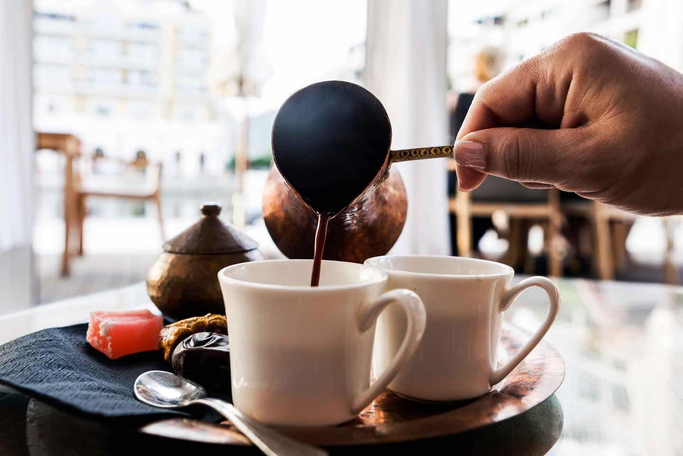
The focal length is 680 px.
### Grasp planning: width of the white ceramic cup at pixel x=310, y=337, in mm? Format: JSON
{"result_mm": 79}

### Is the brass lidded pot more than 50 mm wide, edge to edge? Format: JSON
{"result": true}

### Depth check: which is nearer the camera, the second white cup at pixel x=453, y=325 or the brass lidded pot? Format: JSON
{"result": "second white cup"}

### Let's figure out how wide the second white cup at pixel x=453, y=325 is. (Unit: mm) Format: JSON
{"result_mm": 88}

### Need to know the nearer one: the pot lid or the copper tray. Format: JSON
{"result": "copper tray"}

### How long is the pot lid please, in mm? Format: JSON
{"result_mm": 57}

